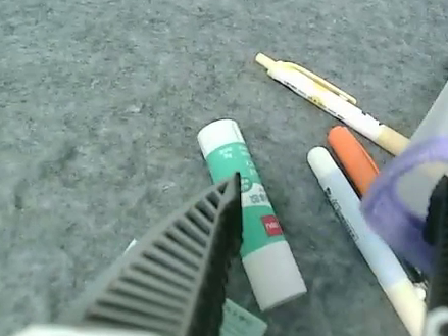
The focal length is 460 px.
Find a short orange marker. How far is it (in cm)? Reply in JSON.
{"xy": [352, 157], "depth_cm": 22.5}
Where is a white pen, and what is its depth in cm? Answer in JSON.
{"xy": [358, 229], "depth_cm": 20.6}
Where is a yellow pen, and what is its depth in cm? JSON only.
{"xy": [324, 97], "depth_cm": 24.8}
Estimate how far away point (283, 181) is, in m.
0.22
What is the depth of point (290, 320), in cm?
18.4
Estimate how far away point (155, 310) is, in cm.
7.5
